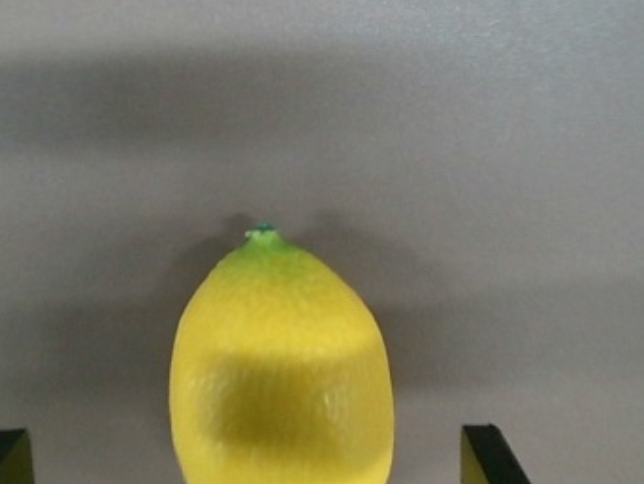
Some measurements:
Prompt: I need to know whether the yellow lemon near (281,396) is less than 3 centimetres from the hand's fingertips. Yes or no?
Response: yes

